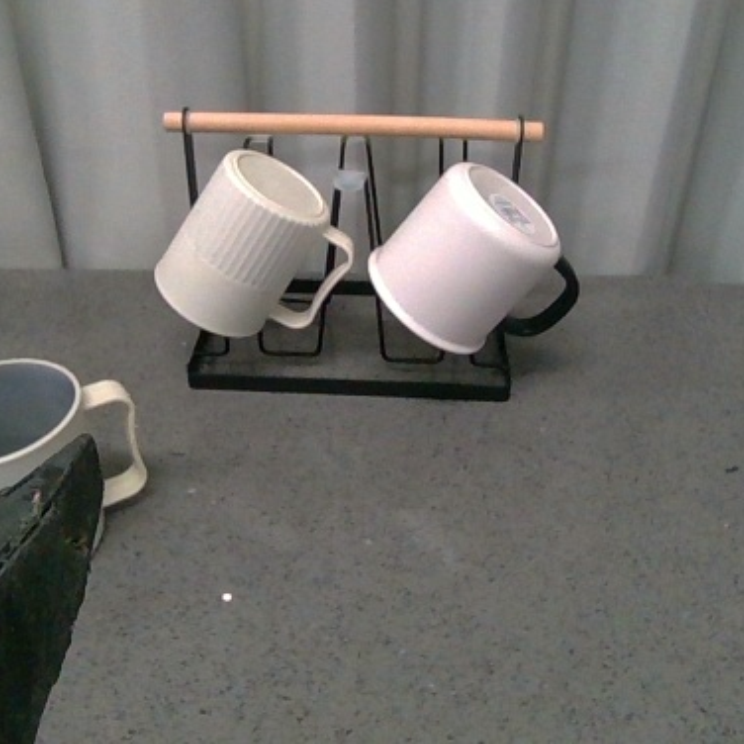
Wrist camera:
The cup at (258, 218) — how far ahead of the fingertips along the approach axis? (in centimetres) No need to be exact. 35 centimetres ahead.
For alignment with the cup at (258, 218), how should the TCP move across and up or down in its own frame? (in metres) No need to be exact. Aligning the claw with the cup at (258, 218) in the tool frame takes 0.06 metres left and 0.13 metres down.
